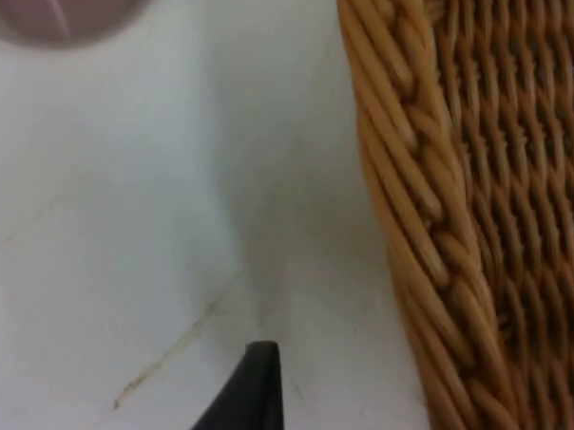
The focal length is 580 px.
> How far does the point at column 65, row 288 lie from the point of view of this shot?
6.4 in
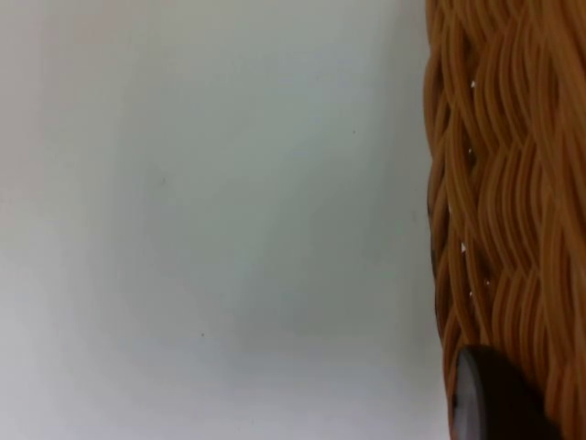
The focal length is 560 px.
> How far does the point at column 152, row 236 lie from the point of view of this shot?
10.7 in
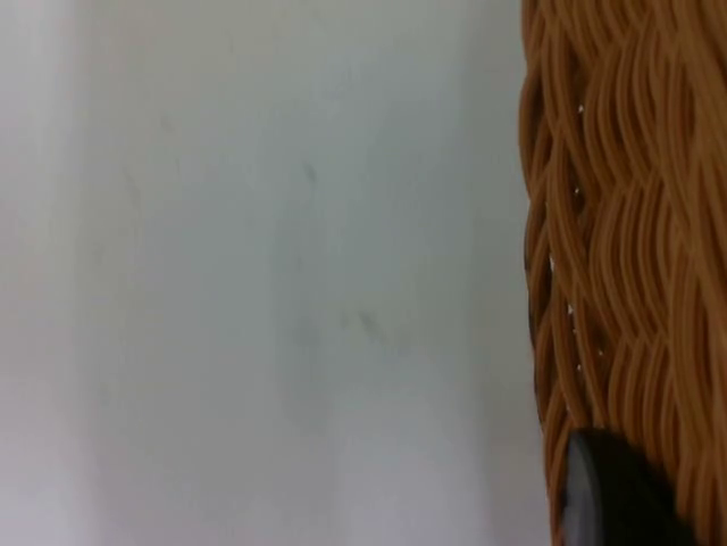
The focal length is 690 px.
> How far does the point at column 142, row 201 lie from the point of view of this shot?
9.6 in
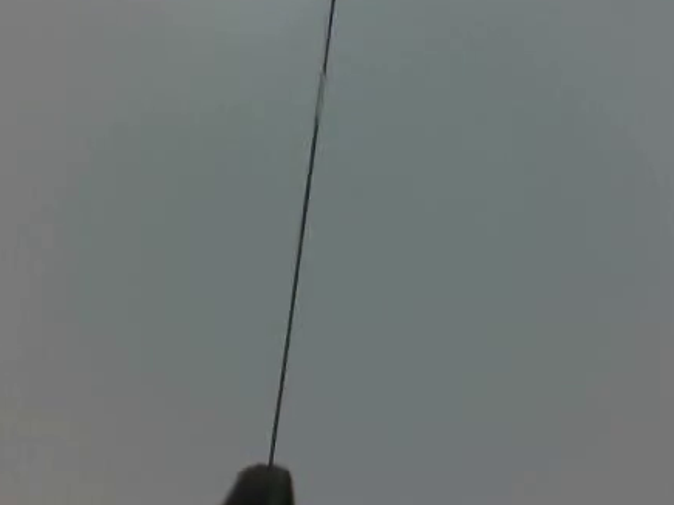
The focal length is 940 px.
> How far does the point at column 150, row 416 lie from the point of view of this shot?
26.7 in
